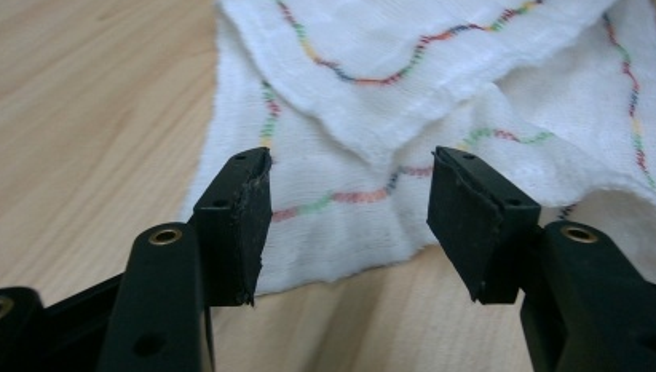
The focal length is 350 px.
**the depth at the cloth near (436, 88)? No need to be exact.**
16 cm

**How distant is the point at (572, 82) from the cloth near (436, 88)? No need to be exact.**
9 cm

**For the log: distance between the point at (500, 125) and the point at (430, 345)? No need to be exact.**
9 cm

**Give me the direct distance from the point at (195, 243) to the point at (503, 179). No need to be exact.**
7 cm

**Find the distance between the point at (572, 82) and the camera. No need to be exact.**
18 cm

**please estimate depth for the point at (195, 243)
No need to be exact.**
7 cm

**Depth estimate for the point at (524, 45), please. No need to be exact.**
17 cm

